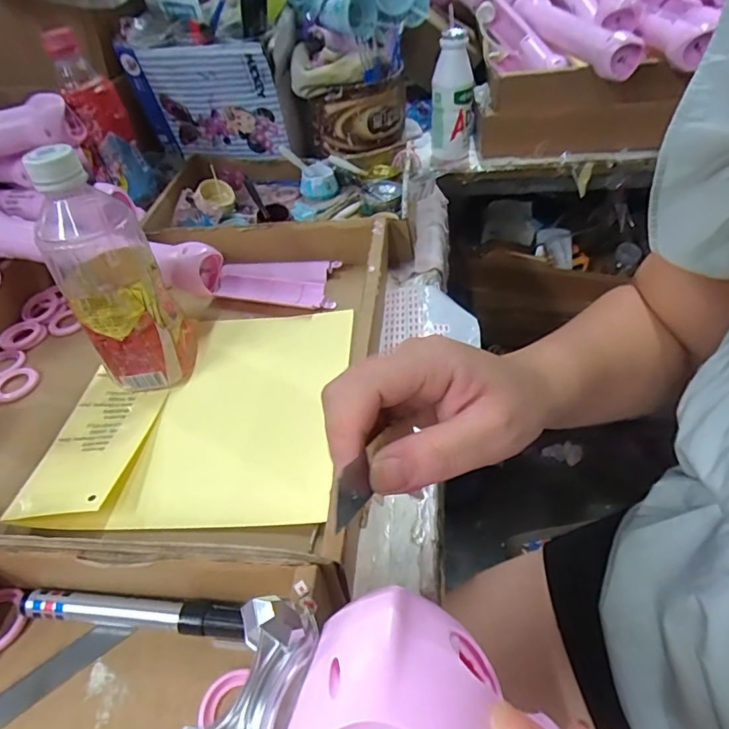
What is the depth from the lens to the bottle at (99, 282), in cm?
36.7
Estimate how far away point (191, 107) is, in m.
0.58
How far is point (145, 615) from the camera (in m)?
0.28
